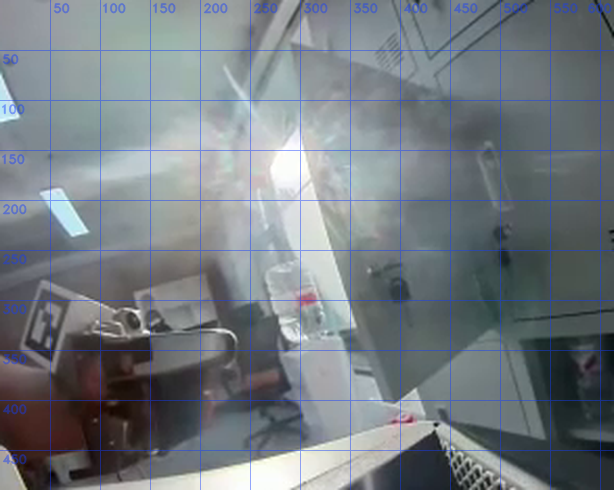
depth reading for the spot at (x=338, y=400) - 1.63 metres
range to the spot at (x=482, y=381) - 0.47 metres
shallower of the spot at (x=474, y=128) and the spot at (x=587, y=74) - the spot at (x=587, y=74)
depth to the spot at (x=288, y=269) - 1.83 metres
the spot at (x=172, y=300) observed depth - 4.56 metres
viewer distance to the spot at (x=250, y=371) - 2.95 metres
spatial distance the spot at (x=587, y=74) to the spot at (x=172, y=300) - 4.92 metres
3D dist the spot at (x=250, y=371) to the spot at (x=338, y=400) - 1.51 metres
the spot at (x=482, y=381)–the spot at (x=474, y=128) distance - 0.44 metres
